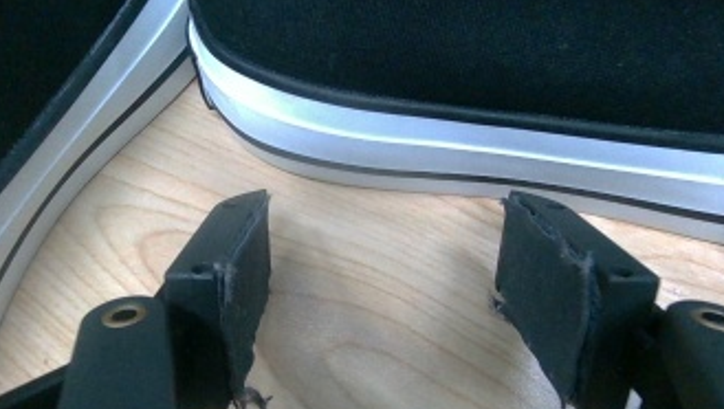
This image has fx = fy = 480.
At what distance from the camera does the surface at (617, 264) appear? 6.9 centimeters.
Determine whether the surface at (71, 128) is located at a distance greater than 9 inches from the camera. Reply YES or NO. NO.
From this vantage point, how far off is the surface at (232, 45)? 10.7 centimeters.
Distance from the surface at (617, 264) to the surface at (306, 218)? 7.1 centimeters.
